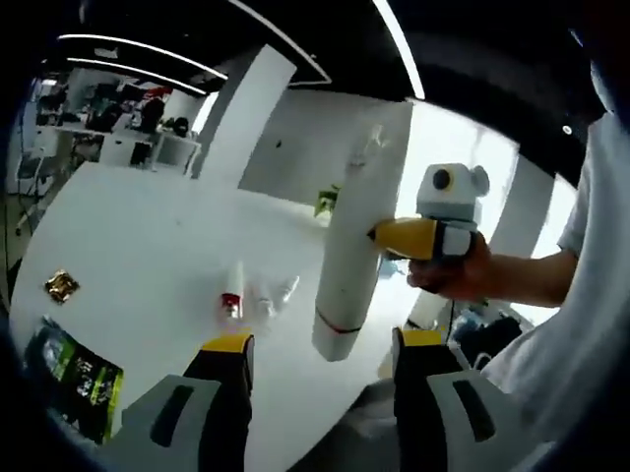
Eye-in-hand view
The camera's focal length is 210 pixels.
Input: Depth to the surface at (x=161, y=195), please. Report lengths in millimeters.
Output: 588 millimeters
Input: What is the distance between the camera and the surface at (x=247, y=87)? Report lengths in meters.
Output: 2.21 meters
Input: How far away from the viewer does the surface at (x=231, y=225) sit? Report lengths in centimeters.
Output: 67 centimeters
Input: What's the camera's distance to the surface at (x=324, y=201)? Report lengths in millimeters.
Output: 1231 millimeters
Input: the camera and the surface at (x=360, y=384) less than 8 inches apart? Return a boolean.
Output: false
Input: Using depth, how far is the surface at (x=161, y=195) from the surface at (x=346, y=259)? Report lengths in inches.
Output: 30 inches
